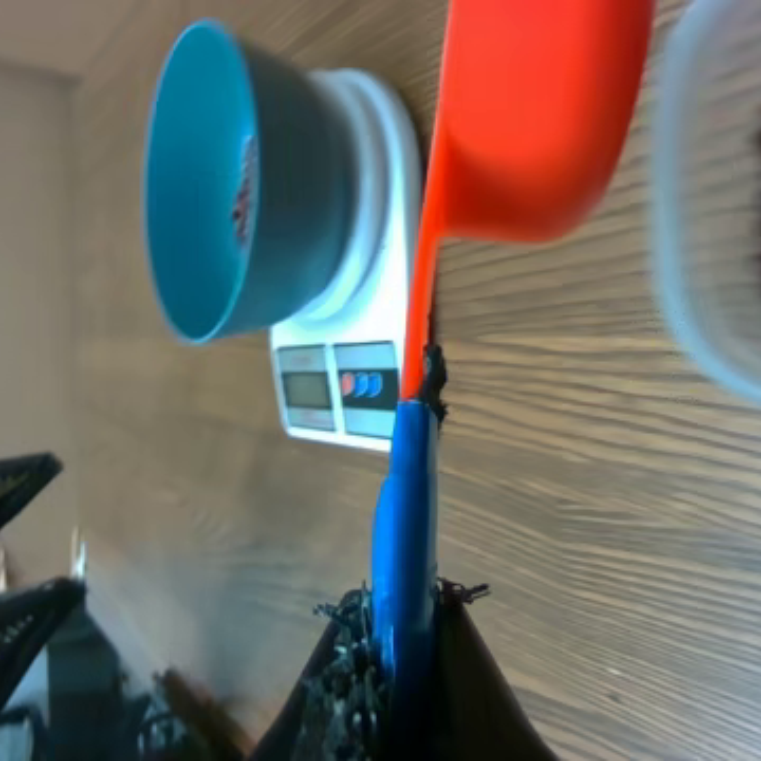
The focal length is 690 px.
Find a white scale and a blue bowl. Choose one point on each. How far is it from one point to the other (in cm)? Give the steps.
White scale: at (339, 341), depth ≈ 40.9 cm
Blue bowl: at (223, 208), depth ≈ 44.9 cm
Difference in the image plane ≈ 12.1 cm
Depth difference = 44.9 - 40.9 = 4.0 cm
Straight-line distance = √(difference in the image plane² + depth difference²) = √(12.1² + 4.0²) = 12.7 cm
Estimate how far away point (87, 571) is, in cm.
104.1
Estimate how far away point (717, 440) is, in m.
0.249
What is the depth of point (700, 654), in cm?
25.7
